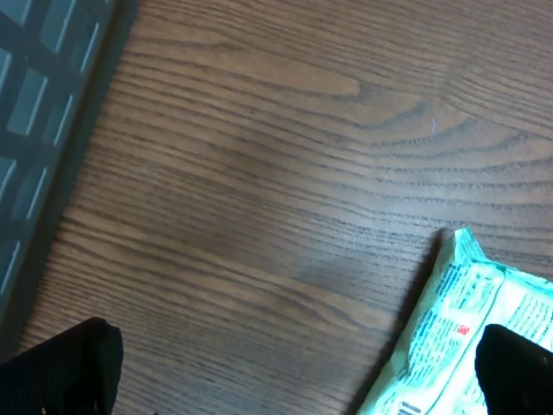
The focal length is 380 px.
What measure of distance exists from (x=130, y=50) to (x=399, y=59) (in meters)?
0.161

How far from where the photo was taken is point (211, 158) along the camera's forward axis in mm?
221

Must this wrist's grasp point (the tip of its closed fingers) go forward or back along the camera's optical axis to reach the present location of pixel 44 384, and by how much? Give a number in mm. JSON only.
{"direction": "back", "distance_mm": 22}

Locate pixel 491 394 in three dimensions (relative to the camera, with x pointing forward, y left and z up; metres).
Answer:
(0.086, -0.052, -0.045)

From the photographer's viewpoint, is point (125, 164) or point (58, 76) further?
point (125, 164)

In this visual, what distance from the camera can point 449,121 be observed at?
8.38 inches

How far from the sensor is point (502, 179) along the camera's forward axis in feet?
0.685

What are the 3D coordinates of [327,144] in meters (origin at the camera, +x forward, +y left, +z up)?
(0.217, -0.030, 0.036)

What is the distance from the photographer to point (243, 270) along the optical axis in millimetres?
215

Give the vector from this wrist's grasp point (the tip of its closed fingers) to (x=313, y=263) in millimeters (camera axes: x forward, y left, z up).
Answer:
(118, -18, 2)

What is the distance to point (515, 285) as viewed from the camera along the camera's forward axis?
17.5 centimetres

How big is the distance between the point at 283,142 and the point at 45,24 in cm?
12.2

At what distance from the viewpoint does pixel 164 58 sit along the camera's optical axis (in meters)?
0.227

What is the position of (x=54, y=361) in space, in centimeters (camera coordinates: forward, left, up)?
(7.5, 4.4, -3.0)

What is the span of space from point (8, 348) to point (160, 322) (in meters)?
0.075

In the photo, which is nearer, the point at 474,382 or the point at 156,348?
the point at 474,382

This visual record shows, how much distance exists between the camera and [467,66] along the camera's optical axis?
0.704 ft

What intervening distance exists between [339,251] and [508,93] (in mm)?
136

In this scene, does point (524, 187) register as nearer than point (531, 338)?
No

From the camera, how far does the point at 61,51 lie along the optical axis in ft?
0.537

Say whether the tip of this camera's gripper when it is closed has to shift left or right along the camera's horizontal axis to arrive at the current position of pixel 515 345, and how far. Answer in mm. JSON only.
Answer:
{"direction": "right", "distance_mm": 48}

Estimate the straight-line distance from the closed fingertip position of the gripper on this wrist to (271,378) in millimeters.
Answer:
132

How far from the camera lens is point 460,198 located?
21.0cm

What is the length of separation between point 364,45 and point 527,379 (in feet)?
0.645

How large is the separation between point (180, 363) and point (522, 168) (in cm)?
22.6
